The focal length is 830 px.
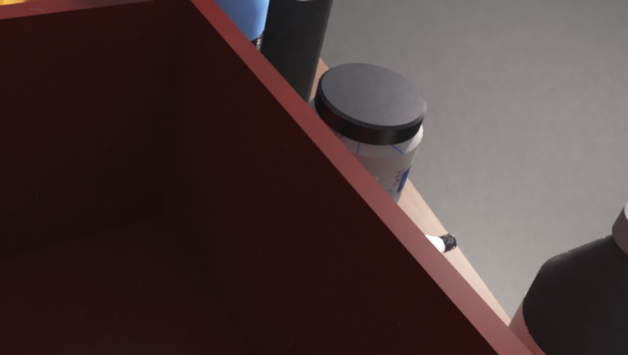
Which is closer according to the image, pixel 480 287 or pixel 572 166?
pixel 480 287

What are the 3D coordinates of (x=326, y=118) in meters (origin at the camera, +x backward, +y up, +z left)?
(-0.489, 0.035, -0.008)

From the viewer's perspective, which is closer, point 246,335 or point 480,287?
point 246,335

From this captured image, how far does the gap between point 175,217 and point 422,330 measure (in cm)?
24.4

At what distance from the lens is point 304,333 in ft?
1.394

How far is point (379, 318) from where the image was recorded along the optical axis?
14.29 inches

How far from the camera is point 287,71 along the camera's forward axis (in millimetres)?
619

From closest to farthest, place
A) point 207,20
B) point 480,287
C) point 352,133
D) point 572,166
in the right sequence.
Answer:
point 207,20
point 352,133
point 480,287
point 572,166

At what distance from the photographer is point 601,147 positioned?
222.7cm

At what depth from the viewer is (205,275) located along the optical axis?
51.8 centimetres

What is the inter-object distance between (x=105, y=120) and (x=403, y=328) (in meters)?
0.224

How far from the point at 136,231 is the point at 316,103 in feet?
0.487

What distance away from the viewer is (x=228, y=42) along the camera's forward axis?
423 millimetres

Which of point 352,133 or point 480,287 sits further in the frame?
point 480,287

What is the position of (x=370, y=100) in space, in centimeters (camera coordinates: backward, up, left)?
(-49.5, 4.6, -3.4)

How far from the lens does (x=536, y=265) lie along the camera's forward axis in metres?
1.821

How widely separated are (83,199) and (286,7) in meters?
0.196

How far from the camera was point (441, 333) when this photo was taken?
32.8 centimetres

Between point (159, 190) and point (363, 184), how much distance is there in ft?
0.713

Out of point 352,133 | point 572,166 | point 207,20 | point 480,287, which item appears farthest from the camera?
point 572,166

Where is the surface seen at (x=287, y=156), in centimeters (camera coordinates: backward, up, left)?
(-39.8, 1.0, 1.3)

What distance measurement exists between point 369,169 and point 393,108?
3.9cm

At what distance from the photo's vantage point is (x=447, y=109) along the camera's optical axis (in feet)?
7.284
